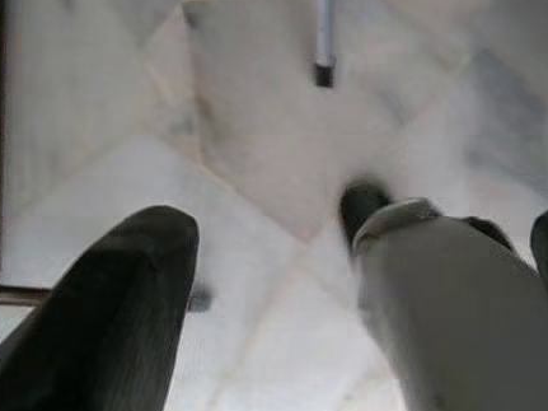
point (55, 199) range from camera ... 654 mm
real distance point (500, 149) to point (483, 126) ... 34 mm
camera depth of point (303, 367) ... 616 mm
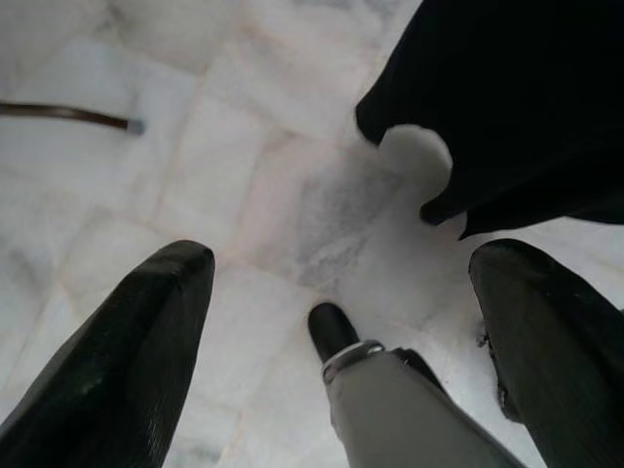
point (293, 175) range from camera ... 670 mm
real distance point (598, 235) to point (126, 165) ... 818 mm
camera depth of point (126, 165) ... 673 mm
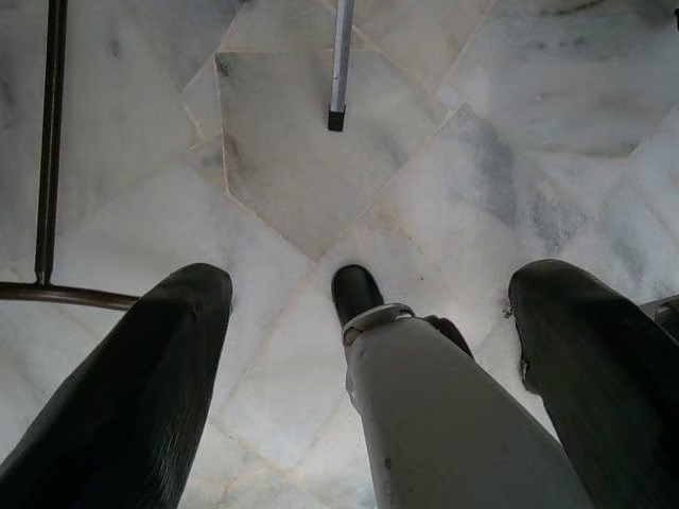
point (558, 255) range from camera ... 624 mm
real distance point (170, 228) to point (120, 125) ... 162 mm
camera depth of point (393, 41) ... 608 mm
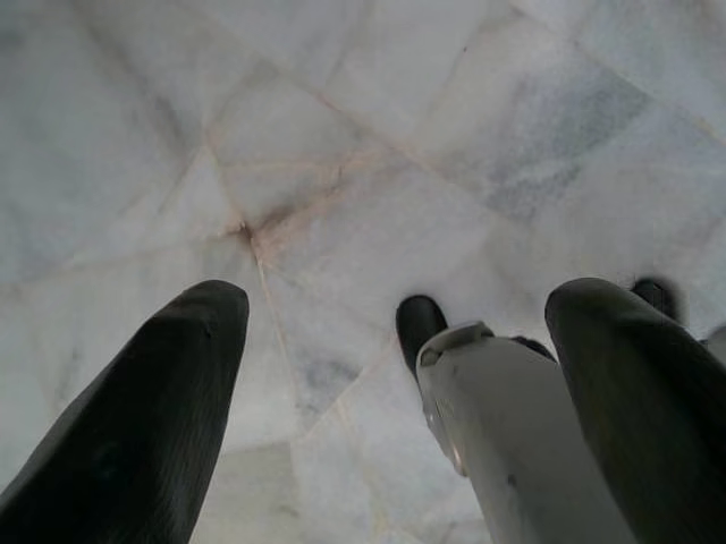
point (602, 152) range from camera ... 608 mm
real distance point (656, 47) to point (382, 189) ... 410 mm
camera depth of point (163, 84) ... 631 mm
